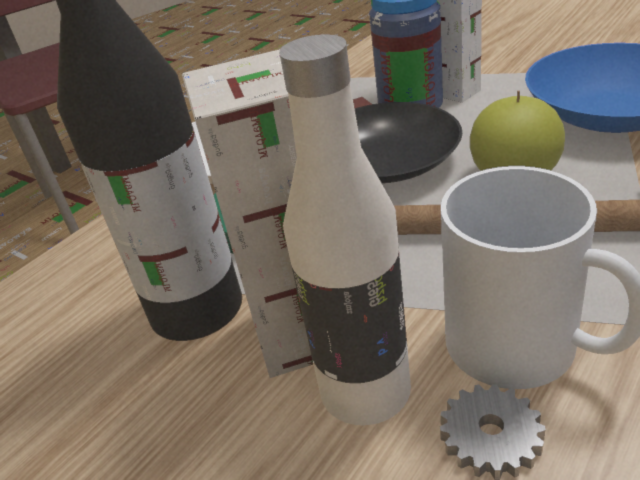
What is the range offset of the bowl at (406, 138) behind the mug at (523, 289)? Spell it out. Answer: Twelve inches.
Which object has the greater depth, point (414, 470) or the bottle at (342, 242)? Answer: Point (414, 470).
How far does the gear at (488, 447) lie from the point of view of this shot? Spell it out. Answer: Fourteen inches.
Depth reading at point (69, 172)? Spell it out. Answer: Eighty-nine inches.
Which has more distance from the camera: point (86, 381) or point (392, 359)? Answer: Point (86, 381).
is point (264, 473) behind point (396, 109) depth-wise
(yes/no) Answer: No.
